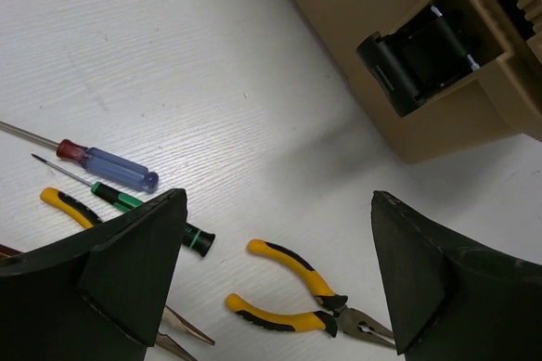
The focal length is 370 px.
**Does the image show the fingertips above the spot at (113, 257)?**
Yes

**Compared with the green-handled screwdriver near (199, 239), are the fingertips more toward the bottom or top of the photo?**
Top

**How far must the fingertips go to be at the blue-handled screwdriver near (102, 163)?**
18.3 cm

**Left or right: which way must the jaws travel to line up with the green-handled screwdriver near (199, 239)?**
Left

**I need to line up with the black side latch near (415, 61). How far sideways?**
7.6 cm to the right

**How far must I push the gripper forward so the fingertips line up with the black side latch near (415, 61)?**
9.2 cm

